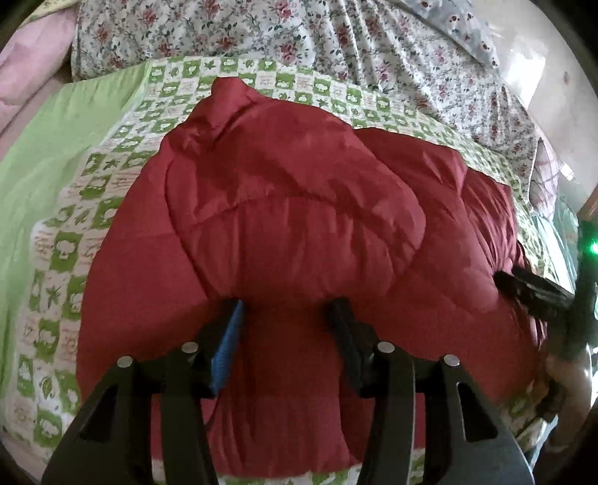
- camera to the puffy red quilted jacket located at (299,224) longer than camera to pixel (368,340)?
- Yes.
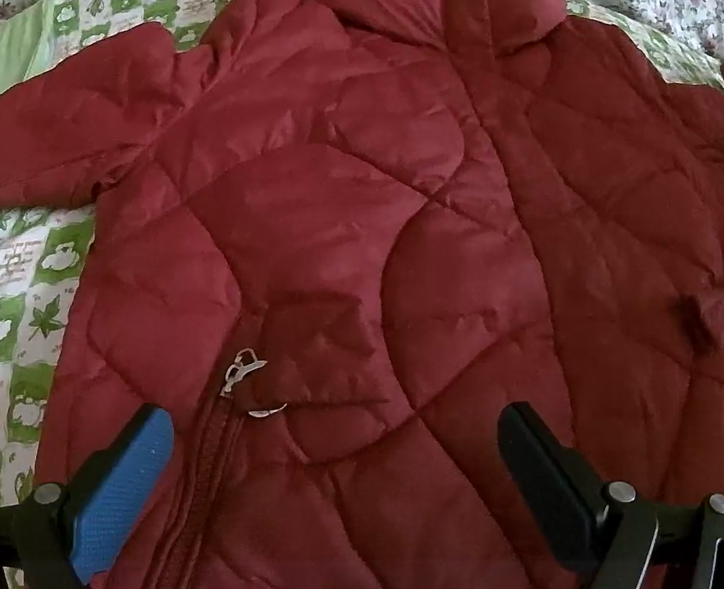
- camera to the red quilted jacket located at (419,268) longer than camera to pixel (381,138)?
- No.
